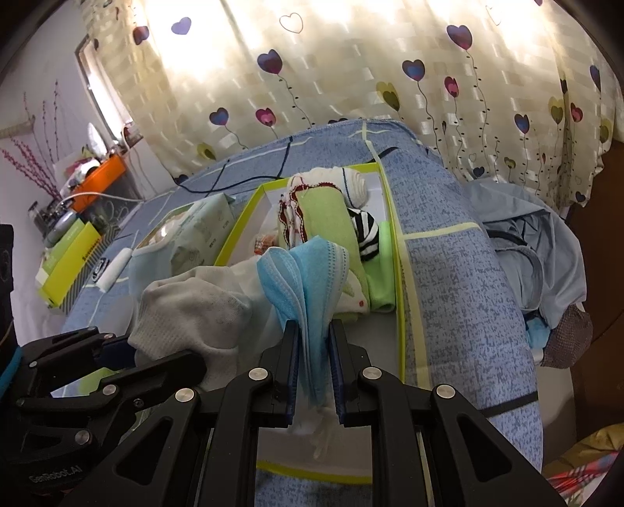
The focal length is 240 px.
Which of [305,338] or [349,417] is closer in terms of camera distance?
[349,417]

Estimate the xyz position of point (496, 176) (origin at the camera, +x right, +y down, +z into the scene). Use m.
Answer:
(0.499, -0.240, 0.472)

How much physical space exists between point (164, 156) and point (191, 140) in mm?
113

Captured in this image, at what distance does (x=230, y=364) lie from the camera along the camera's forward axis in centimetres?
11.1

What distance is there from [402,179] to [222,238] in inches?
8.83

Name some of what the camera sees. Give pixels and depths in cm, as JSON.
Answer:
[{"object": "folded blue face mask", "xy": [307, 276], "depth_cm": 11.8}]

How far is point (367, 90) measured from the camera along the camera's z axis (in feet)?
1.347

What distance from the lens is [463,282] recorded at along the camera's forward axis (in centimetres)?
15.5

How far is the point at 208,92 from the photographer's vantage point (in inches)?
16.08

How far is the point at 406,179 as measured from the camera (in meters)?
0.252

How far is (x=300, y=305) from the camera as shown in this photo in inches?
4.36

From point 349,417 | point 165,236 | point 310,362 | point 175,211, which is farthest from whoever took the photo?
point 175,211

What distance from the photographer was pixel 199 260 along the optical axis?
229 millimetres

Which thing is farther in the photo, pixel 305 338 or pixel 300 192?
pixel 300 192

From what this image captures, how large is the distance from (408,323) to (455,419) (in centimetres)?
10.2

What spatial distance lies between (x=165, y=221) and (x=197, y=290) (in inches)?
7.29

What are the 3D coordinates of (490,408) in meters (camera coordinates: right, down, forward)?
(0.104, 0.083, 0.091)

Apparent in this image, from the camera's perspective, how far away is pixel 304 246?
12.8 cm
